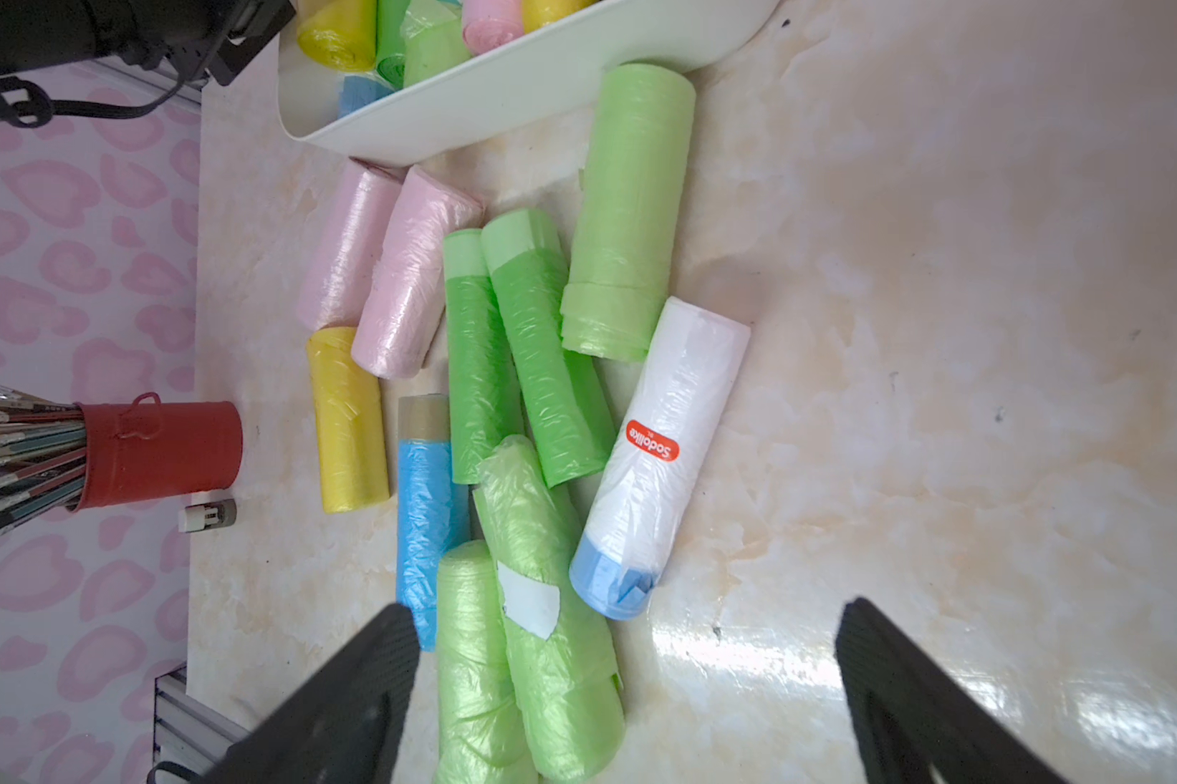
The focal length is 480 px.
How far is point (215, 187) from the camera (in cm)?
59.6
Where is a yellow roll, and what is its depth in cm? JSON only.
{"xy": [349, 421], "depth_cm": 35.8}
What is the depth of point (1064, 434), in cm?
18.1
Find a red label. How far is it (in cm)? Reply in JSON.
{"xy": [645, 439], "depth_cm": 22.4}
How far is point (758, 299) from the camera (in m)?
0.242
